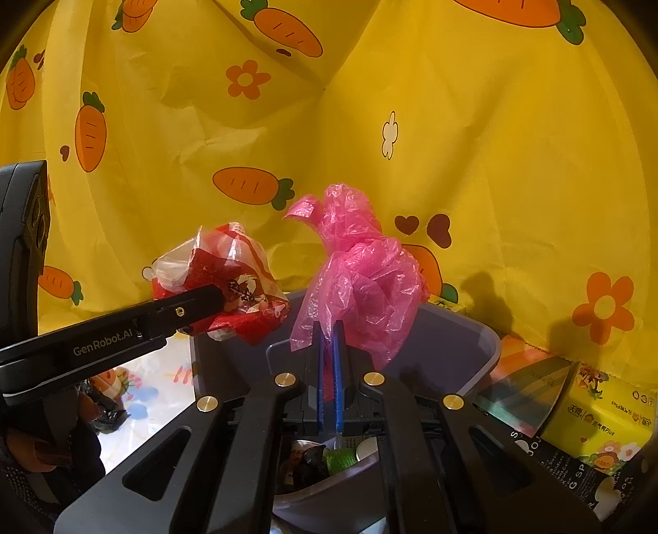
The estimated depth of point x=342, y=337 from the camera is ten centimetres.
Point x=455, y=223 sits thirty centimetres from the camera.
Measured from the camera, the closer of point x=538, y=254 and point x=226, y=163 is point x=538, y=254.
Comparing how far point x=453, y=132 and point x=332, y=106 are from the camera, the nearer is point x=453, y=132.
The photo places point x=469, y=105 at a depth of twenty centimetres.
